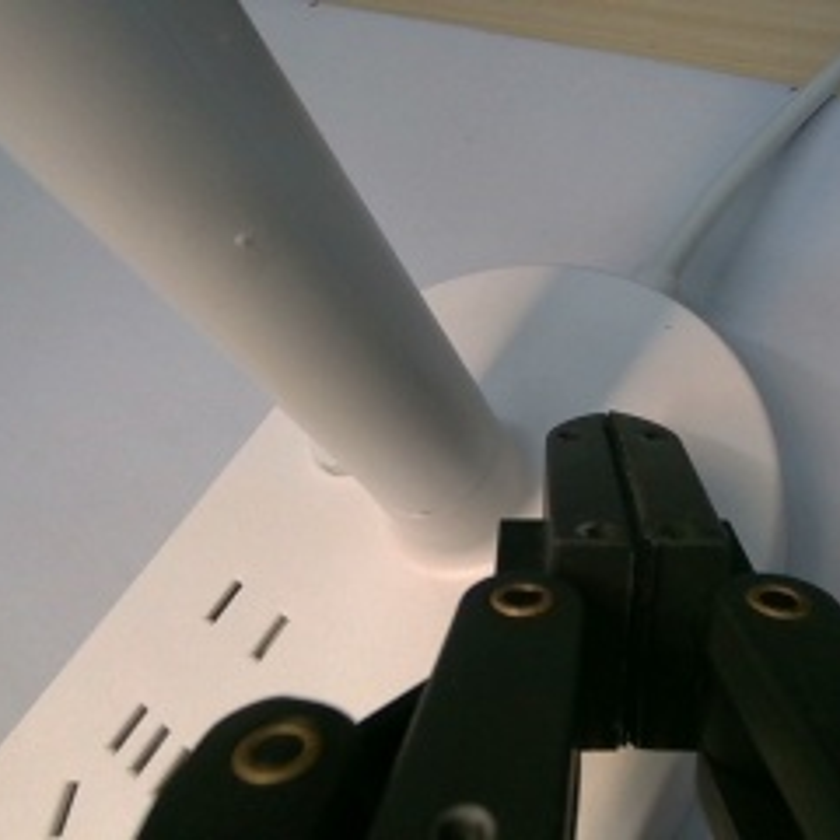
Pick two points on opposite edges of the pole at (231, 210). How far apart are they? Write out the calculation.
Actual size ~ 2.0 cm
Opposite edges: (159, 286), (312, 127)
Apparent size = sqrt((312 - 159)**2 + (286 - 127)**2) = 221 px
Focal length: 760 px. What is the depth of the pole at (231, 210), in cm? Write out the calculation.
Distance = focal length * actual size / apparent size = 760 * 2.0 / 221 = 6.9 cm
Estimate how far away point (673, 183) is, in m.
0.192
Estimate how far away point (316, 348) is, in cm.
8.0
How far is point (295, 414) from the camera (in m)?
0.091
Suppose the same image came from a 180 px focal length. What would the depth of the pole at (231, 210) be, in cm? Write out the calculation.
Distance = focal length * actual size / apparent size = 180 * 2.0 / 221 = 1.6 cm
